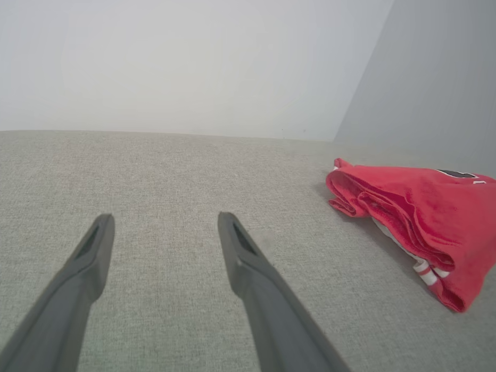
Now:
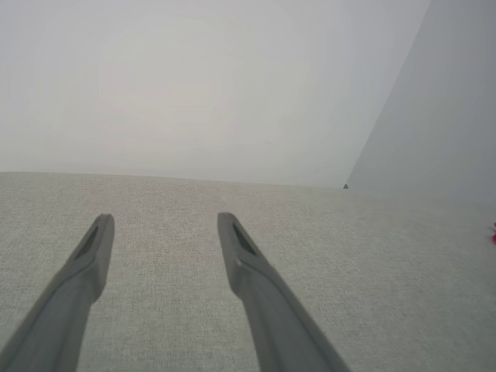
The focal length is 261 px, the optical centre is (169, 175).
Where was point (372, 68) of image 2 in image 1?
[356, 28]
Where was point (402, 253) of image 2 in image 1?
hidden
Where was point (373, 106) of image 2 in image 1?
[357, 65]
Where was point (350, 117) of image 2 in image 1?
[336, 76]
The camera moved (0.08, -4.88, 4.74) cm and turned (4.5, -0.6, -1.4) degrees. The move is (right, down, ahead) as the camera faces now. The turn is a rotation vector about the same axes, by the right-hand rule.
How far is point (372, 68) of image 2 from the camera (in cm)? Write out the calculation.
Same point in image 1: (356, 28)
Lens distortion: too large to triangulate
Depth by eye: about 54.9 cm
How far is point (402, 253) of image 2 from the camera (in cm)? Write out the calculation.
Same point in image 1: hidden, so can't triangulate
Depth by eye: about 29.9 cm
